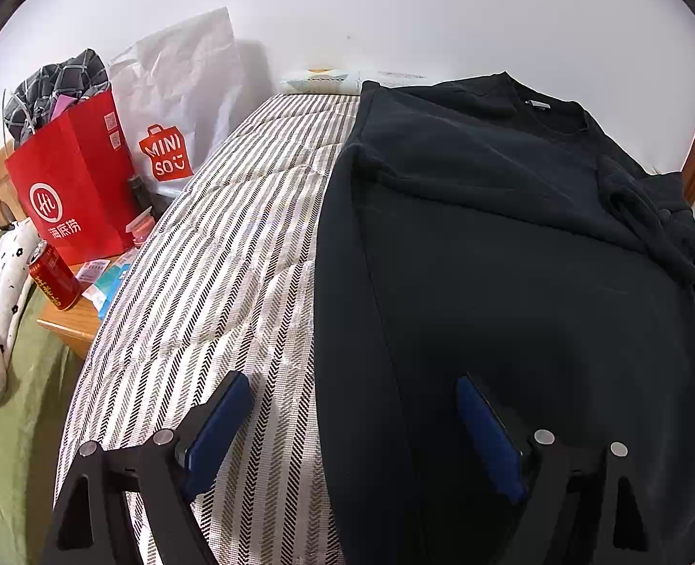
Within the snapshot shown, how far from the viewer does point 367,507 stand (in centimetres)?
7.8

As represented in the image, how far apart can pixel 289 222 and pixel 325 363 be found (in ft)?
0.35

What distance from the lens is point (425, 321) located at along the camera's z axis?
0.13 meters

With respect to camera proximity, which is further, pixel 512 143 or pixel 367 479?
pixel 512 143

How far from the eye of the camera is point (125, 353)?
0.399 ft

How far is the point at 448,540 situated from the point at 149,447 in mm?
106

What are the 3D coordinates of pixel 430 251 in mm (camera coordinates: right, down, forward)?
(46, -17, 159)

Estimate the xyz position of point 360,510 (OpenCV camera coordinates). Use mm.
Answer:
(4, 74, 77)

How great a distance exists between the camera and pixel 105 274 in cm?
36.9

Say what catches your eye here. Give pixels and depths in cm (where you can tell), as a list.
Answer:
- red paper bag [74, 179]
- white paper bag [175, 107]: 31.6 cm

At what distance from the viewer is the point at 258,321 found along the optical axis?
0.451 feet

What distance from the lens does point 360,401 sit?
0.10 metres

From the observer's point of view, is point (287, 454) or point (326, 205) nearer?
point (287, 454)

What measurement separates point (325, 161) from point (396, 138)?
6.3cm

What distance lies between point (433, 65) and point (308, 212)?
38.6cm

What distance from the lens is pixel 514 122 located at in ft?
1.06

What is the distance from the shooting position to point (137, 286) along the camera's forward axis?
0.15 meters

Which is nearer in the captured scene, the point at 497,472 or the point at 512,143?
the point at 497,472
